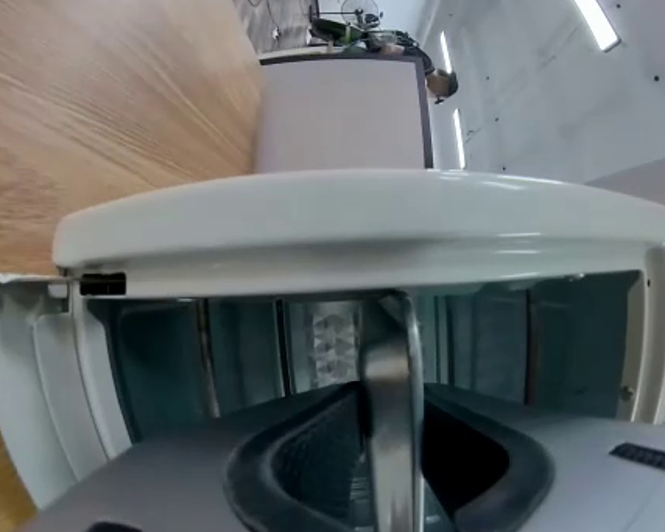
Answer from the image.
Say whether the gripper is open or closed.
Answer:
It can't be told from this view, as its fingers are not clearly visible apart from each other.
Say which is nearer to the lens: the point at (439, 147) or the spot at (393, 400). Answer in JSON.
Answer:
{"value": "spot at (393, 400)"}
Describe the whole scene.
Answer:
The gripper, grey and black with a shiny metal part in the middle, is right up against a white, curved-edged object with a dark teal interior. A wood-grain surface fills the upper left. Behind are a pale panel with a dark edge, a person in the distance and a pale ceiling with lights, with the room appearing turned on its side.
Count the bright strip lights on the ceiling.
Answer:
Three strip lights.
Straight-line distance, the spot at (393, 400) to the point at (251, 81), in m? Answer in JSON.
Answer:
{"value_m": 0.375}
